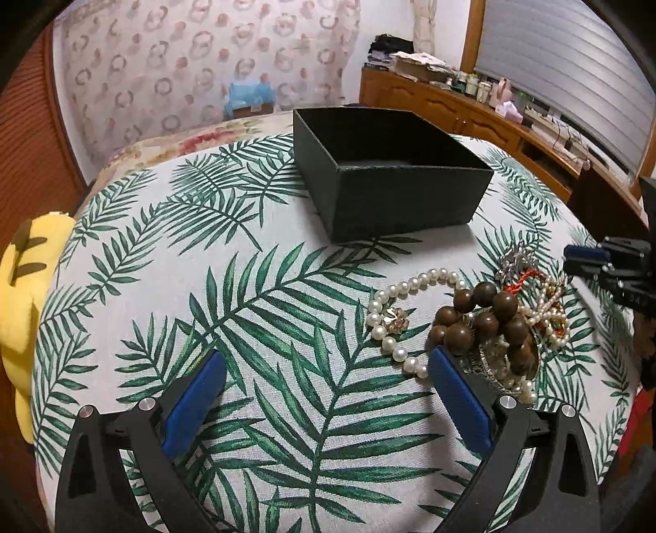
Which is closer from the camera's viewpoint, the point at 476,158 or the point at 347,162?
the point at 476,158

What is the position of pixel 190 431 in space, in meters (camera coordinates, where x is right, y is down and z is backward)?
(-0.049, 0.055, -0.068)

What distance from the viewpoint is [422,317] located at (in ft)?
0.451

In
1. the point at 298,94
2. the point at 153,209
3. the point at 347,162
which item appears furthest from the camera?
the point at 298,94

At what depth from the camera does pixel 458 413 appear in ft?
0.254

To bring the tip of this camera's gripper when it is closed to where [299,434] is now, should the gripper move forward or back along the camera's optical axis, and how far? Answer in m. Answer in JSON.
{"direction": "back", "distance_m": 0.033}

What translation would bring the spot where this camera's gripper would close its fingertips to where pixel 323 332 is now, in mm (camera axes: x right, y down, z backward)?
(-2, -7, 1)

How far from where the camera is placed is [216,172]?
0.219 metres

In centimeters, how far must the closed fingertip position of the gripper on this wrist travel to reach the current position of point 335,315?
1.7

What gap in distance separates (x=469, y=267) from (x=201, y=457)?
0.202 metres

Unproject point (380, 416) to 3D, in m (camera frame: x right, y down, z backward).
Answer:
(0.025, 0.064, -0.104)

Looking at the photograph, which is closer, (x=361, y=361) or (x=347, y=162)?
(x=361, y=361)

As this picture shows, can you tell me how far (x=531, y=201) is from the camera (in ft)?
0.802

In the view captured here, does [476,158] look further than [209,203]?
No

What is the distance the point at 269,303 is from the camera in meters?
0.138

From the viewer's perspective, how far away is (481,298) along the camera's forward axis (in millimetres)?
110

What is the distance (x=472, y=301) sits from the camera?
11.6 cm

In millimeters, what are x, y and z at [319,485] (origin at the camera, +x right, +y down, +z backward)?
(-4, 90, -83)

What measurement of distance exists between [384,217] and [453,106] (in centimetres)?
154.7

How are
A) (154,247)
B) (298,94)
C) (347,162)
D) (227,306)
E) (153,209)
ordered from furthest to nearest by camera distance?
(298,94), (347,162), (153,209), (154,247), (227,306)

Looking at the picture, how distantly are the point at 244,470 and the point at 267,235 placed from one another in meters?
0.143

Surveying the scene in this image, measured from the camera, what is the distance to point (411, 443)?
0.096 m

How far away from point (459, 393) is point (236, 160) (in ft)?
0.896

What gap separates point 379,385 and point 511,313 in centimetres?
7.4

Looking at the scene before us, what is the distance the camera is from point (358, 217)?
15.2 cm

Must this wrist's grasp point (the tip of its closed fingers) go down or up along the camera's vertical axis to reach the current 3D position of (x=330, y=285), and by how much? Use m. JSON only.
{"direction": "up", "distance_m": 0.031}

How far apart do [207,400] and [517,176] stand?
0.454 metres
